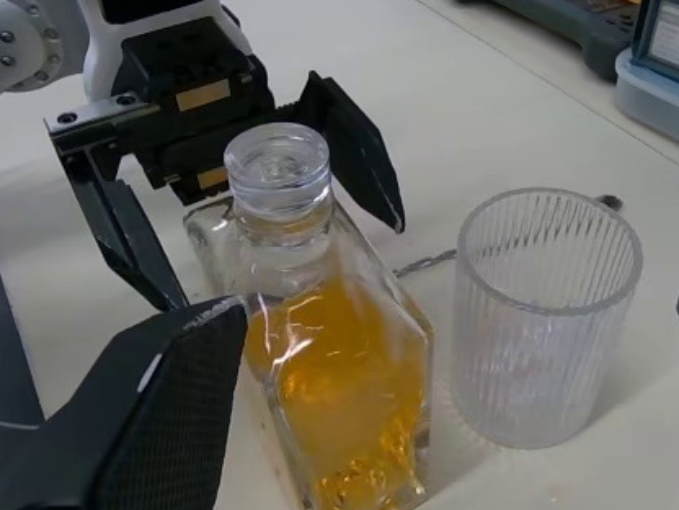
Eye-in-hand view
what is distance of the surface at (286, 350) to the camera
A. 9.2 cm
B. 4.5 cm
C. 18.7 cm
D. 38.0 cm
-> C. 18.7 cm
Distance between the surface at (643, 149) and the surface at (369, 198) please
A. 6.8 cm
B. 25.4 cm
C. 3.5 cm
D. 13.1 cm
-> B. 25.4 cm
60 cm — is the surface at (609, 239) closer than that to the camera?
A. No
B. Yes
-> B. Yes
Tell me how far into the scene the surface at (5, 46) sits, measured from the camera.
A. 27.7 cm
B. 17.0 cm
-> A. 27.7 cm
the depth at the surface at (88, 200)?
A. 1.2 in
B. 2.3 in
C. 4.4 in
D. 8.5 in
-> D. 8.5 in
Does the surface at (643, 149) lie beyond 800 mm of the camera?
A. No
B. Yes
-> A. No
